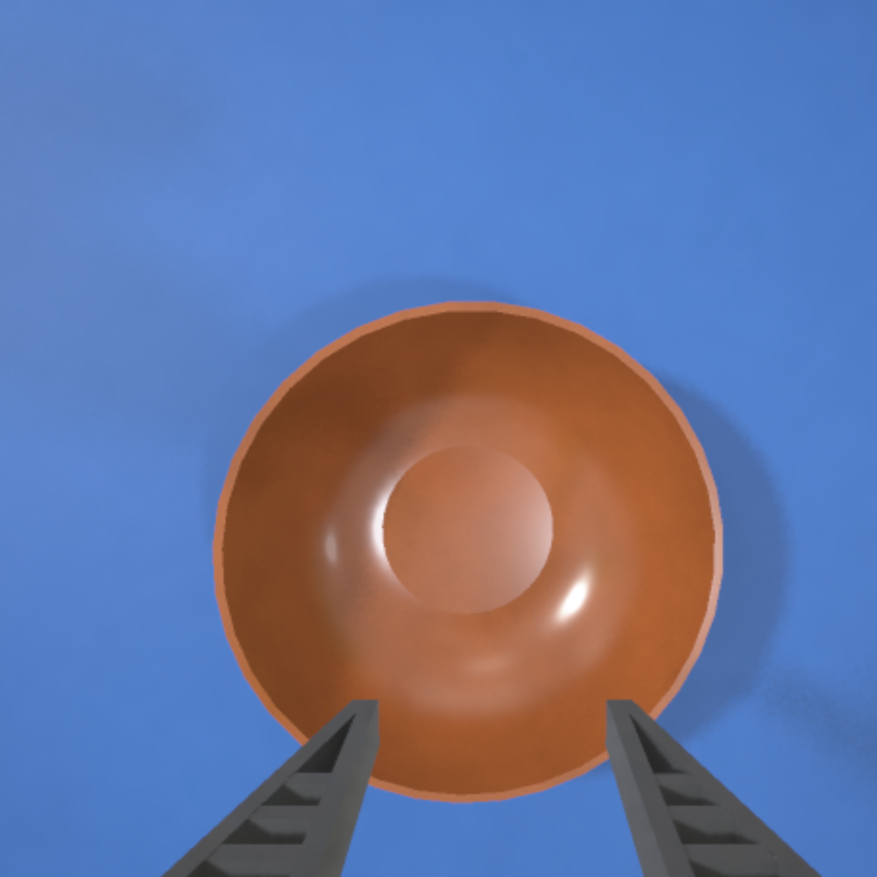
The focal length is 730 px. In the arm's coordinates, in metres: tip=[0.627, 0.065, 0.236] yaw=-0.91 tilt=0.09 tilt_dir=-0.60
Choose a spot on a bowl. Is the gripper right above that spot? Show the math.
Bowl: pixel (469, 546)
Going straight down, the gripper lands at: (460, 541)
Gap right in the image ≈ 0.004 m
Gap up in the image ≈ -0.002 m
Image right, in the arm's axes = (cos(yaw), sin(yaw)) = (cos(-0.91), sin(-0.91)) = (0.614, -0.790)
Image up, in the arm's axes = (-sin(yaw), cos(yaw)) = (0.790, 0.614)
Move = gap right · image right + gap up · image up = 0.004 · (0.614, -0.790) + (-0.002) · (0.790, 0.614) = (0.001, -0.004) m
Goal = tip + move = (0.627, 0.065) + (0.001, -0.004) = (0.628, 0.061) m
Distance to move = √(0.001² + (-0.004)²) = 0.004 m
Lined up (within 0.02 m)? 0.004 < 0.02, so yes
